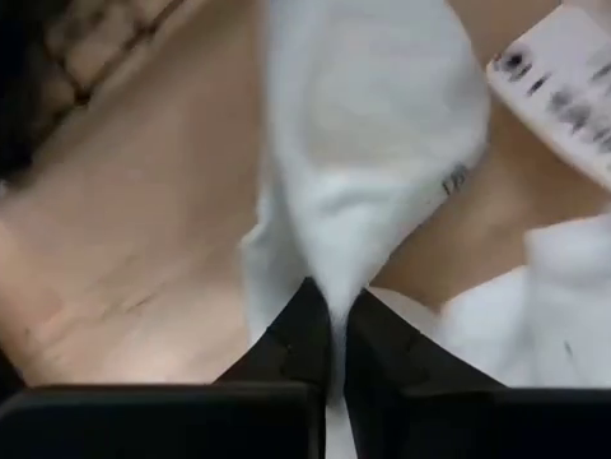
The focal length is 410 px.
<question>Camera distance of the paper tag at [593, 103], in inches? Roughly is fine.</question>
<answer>Approximately 4 inches.</answer>
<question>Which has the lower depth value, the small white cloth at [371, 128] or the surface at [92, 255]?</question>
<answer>The small white cloth at [371, 128].</answer>
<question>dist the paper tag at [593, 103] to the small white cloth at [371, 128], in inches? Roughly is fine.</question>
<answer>Approximately 2 inches.</answer>
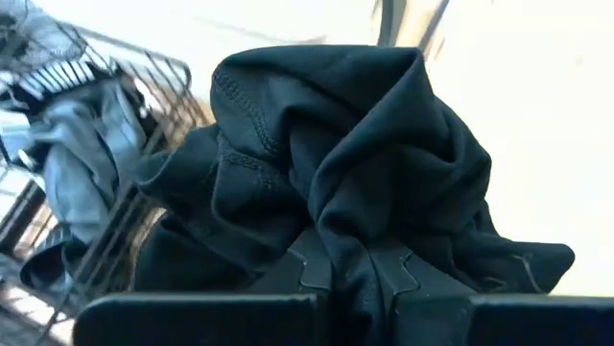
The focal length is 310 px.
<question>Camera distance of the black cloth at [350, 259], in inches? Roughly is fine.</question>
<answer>Approximately 3 inches.</answer>
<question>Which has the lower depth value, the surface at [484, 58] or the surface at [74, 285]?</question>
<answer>The surface at [74, 285].</answer>
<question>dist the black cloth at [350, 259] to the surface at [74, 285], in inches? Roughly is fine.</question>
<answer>Approximately 13 inches.</answer>
